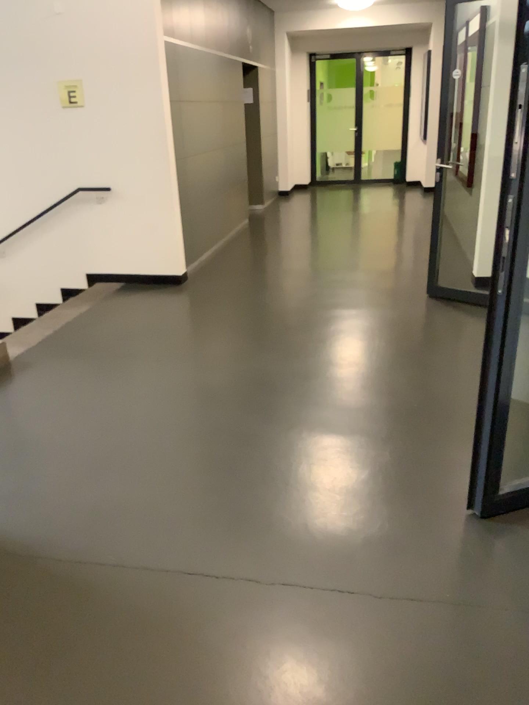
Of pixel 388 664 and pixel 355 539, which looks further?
pixel 355 539

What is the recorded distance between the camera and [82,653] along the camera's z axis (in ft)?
5.79

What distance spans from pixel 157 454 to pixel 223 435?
0.34 metres

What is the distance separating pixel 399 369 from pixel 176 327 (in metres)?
1.74

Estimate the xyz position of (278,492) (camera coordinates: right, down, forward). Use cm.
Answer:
(6, 62, 246)

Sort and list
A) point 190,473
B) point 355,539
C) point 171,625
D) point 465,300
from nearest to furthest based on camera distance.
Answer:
point 171,625, point 355,539, point 190,473, point 465,300

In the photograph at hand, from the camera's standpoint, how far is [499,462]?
86.4 inches

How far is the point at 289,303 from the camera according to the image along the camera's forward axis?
4.92m

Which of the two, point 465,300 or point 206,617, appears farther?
point 465,300

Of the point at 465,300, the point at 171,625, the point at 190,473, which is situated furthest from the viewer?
the point at 465,300

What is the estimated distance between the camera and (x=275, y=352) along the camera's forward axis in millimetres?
3920

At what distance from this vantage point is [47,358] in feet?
13.1

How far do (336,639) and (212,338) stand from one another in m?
2.68

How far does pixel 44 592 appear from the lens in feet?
6.55

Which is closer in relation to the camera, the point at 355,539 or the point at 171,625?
the point at 171,625

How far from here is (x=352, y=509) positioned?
233cm

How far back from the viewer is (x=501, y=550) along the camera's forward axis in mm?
2084

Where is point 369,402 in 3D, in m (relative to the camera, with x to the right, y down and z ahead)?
(0.58, 0.31, 3.21)

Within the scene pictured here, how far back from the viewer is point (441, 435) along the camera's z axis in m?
2.86

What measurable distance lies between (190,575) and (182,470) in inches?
26.2

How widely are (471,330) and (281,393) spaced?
1.65 m

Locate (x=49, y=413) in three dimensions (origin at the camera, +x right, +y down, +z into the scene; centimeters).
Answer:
(-117, 37, 323)

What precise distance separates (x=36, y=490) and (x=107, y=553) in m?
0.58
